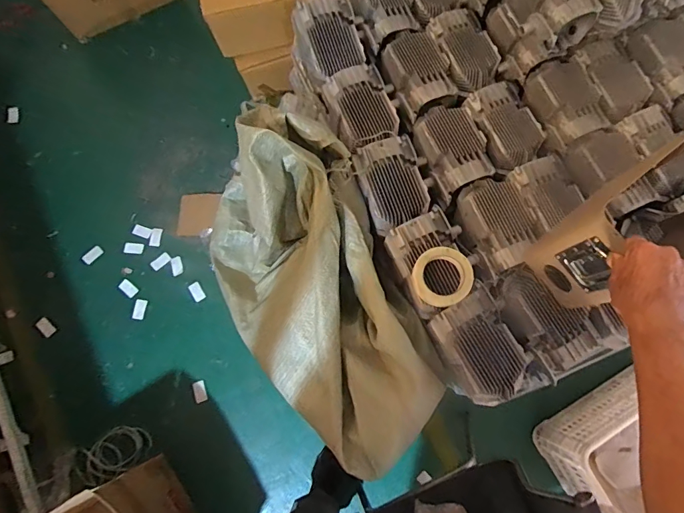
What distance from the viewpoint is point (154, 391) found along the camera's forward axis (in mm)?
1349

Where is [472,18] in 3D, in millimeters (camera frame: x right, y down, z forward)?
(329, -596, 1000)

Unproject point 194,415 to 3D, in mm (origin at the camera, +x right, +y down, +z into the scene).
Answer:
(-459, 502, 1340)

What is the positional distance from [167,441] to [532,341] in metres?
1.142

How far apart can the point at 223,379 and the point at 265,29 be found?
1.150 metres

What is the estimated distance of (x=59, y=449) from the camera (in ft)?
4.179

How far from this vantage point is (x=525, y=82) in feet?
3.107

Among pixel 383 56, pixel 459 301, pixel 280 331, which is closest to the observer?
pixel 459 301

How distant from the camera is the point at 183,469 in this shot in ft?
4.339

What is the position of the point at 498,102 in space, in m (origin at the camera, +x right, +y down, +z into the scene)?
(0.356, -0.348, 0.896)

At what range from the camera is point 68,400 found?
1360 mm

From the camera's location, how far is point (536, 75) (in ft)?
3.024

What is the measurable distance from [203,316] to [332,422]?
0.773 metres

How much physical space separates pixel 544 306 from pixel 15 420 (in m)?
1.501

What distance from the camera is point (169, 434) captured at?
52.51 inches

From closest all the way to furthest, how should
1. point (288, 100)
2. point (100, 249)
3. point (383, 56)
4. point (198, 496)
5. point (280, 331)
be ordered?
point (280, 331) → point (383, 56) → point (288, 100) → point (198, 496) → point (100, 249)

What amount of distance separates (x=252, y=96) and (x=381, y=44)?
0.729 metres

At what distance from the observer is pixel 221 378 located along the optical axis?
4.446 ft

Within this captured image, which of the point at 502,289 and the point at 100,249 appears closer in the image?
the point at 502,289

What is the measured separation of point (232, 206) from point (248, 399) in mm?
644

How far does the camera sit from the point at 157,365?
1377 mm

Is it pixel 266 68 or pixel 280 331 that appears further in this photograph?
pixel 266 68

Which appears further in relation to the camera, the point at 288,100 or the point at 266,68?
the point at 266,68
